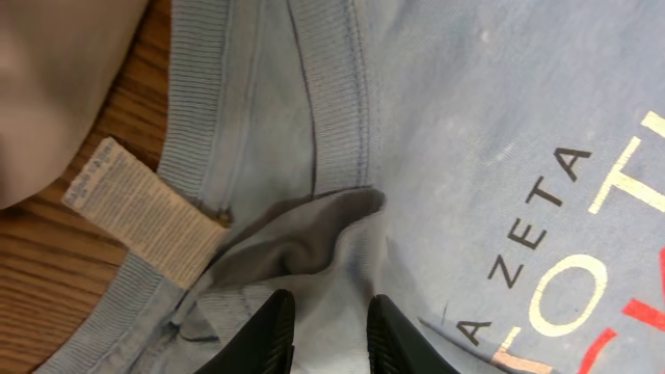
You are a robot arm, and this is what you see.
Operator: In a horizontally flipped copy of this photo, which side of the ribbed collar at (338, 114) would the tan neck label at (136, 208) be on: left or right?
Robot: Right.
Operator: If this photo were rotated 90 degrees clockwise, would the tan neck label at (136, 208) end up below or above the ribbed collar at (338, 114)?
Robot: Above.
